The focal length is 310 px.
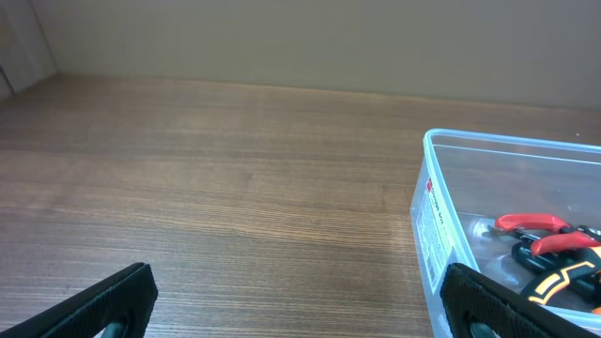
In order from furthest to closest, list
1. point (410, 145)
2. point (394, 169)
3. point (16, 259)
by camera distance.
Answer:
point (410, 145), point (394, 169), point (16, 259)

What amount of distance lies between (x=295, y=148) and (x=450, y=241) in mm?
267

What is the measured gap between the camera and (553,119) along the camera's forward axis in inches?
21.64

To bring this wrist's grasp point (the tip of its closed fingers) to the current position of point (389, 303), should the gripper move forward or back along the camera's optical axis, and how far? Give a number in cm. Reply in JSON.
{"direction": "forward", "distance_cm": 16.3}

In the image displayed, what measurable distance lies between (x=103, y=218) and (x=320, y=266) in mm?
230

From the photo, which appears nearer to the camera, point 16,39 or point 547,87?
point 16,39

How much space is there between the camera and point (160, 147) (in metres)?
0.419

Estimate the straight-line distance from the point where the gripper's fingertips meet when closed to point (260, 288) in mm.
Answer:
185

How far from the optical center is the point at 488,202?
1.068 feet

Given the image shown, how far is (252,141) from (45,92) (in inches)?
15.88

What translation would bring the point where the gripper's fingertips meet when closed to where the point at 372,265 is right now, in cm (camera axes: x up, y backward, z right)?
(-5.6, -19.3, 6.8)

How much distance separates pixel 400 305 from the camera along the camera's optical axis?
25.8 centimetres

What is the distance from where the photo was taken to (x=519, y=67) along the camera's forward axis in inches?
21.85

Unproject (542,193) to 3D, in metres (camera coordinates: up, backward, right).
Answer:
(-0.025, -0.312, 0.249)

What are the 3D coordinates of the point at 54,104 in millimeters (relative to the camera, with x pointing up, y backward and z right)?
(108, -499, -408)

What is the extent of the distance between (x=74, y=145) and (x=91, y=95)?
16.7 cm

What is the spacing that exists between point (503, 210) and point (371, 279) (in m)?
0.175

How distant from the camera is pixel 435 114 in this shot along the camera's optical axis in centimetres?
54.3

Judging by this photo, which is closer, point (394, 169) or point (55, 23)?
point (394, 169)

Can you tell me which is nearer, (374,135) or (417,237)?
(417,237)

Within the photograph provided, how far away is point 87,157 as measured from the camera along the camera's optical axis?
394 mm

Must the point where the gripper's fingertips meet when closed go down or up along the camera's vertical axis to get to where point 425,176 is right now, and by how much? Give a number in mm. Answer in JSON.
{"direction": "up", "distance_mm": 27}

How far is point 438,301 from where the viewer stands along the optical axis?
0.237 m

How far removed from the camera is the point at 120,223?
0.311m

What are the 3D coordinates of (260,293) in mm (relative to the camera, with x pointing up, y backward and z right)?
(-105, -260, -35)

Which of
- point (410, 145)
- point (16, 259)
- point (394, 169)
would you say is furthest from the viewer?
point (410, 145)

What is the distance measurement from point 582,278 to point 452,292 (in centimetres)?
26.5
